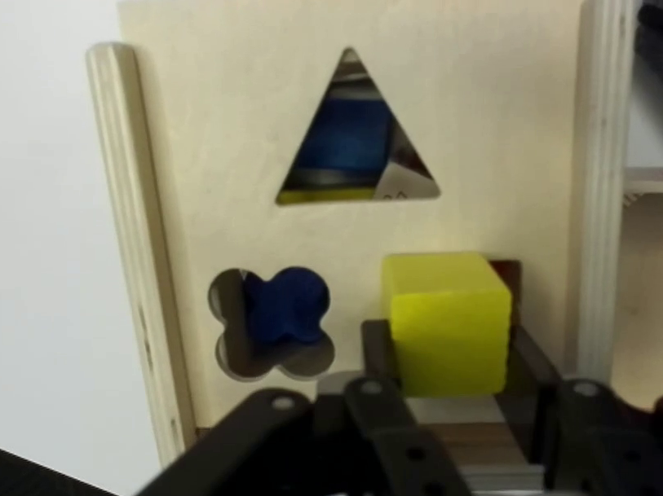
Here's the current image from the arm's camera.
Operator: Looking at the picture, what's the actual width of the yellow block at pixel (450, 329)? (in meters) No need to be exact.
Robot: About 0.03 meters across.
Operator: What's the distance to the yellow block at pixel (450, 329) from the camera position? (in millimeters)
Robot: It's roughly 159 millimeters from the lens.
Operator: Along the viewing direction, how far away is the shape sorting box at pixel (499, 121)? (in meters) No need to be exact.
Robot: The shape sorting box at pixel (499, 121) sits about 0.16 meters away.
